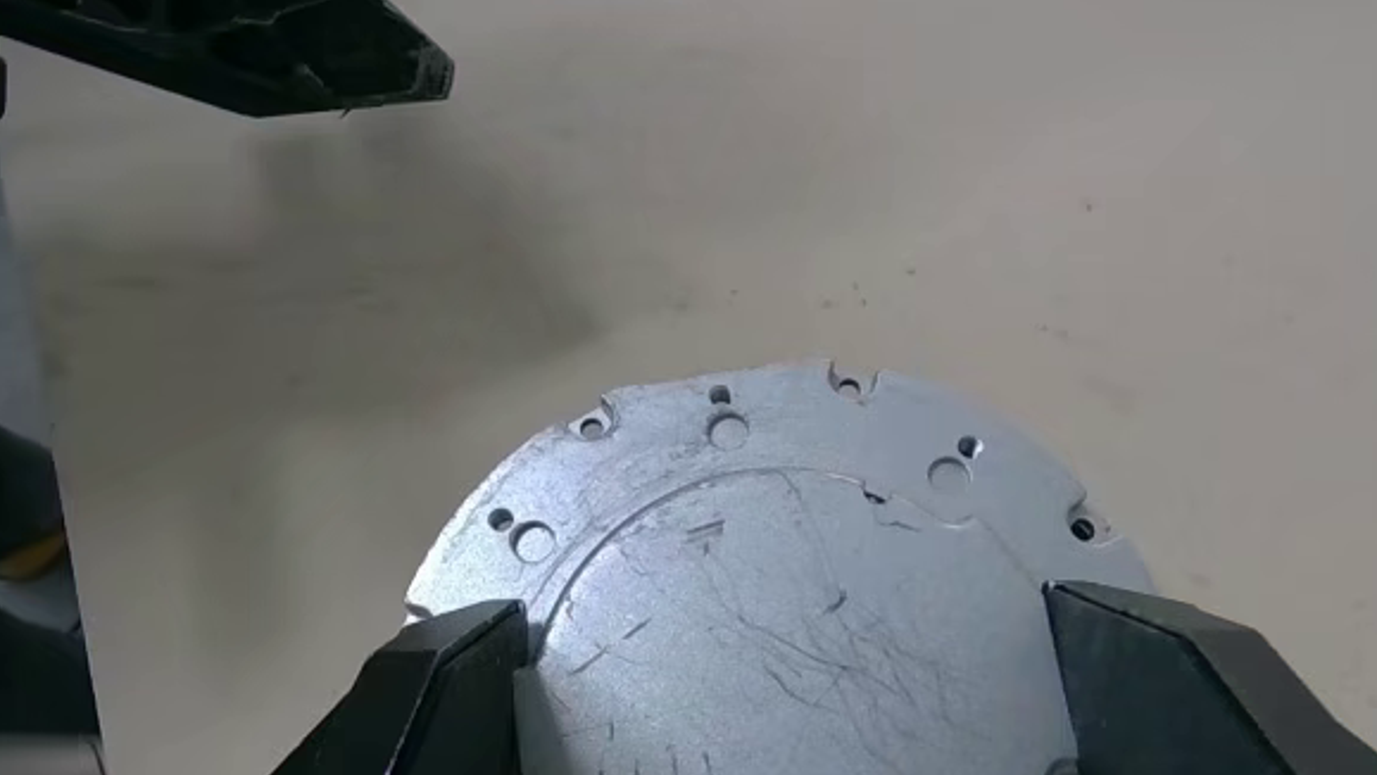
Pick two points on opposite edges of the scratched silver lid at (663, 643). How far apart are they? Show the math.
Physical size: about 7.1 cm
Endpoints: (419, 575), (1071, 759)
Size in the image = sqrt((1071 - 419)^2 + (759 - 575)^2) = 677 px
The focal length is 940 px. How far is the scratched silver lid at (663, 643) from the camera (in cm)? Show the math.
Depth = focal length * physical size / size in the image = 940 * 7.1 / 677 = 9.9 cm
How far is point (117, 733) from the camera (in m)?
0.152
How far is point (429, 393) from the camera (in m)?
0.182
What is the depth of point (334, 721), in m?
0.072
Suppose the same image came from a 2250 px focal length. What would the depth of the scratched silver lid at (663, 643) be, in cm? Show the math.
Depth = focal length * physical size / size in the image = 2250 * 7.1 / 677 = 23.6 cm
